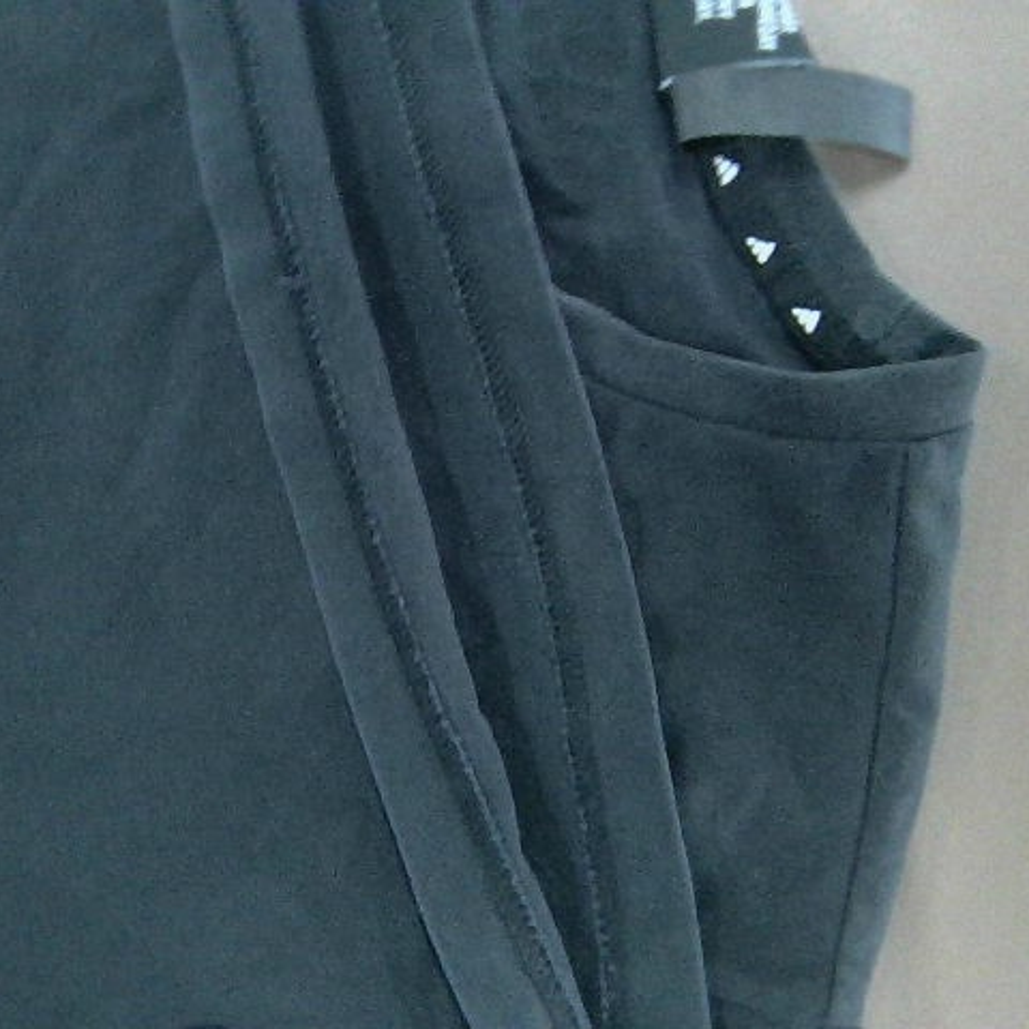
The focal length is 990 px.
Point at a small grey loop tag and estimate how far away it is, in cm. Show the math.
Location: (744, 97)
Edges: (671, 95), (912, 116)
Size in the image = sqrt((912 - 671)^2 + (116 - 95)^2) = 242 px
Actual size ≈ 5.3 cm
Depth = focal length * actual size / size in the image = 990 * 5.3 / 242 = 21.7 cm
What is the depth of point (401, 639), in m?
0.23
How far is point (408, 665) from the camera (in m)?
0.23
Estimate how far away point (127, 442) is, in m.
0.24
